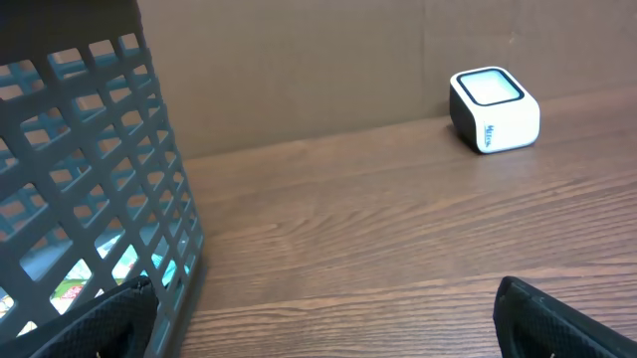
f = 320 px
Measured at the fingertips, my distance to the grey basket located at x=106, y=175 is 165 millimeters.
